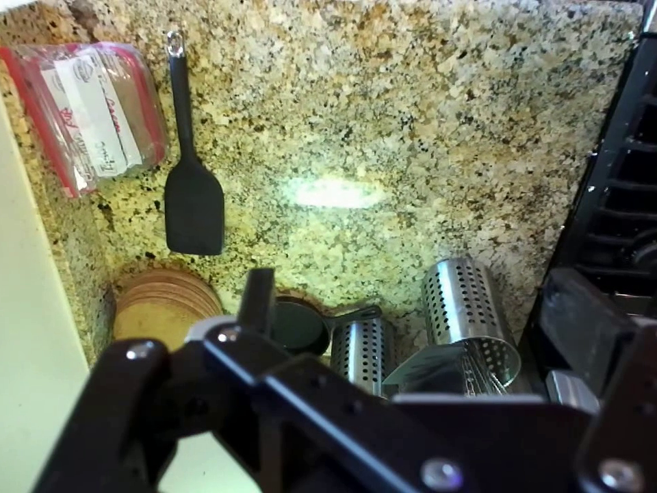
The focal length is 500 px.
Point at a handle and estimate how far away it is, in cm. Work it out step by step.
Location: (174, 36)
Endpoints: (173, 30), (189, 157)
Size in the image = sqrt((189 - 173)^2 + (157 - 30)^2) = 128 px
Physical size: about 16.9 cm
Distance from the camera = focal length * physical size / size in the image = 500 * 16.9 / 128 = 66.0 cm
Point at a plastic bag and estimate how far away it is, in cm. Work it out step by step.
Location: (85, 83)
Endpoints: (35, 126), (149, 72)
Size in the image = sqrt((149 - 35)^2 + (126 - 72)^2) = 126 px
Physical size: about 16.1 cm
Distance from the camera = focal length * physical size / size in the image = 500 * 16.1 / 126 = 63.9 cm
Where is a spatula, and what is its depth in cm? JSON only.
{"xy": [192, 190], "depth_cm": 76.8}
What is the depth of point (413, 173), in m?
0.735
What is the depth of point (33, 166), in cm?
67.4
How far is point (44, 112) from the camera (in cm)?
63.4
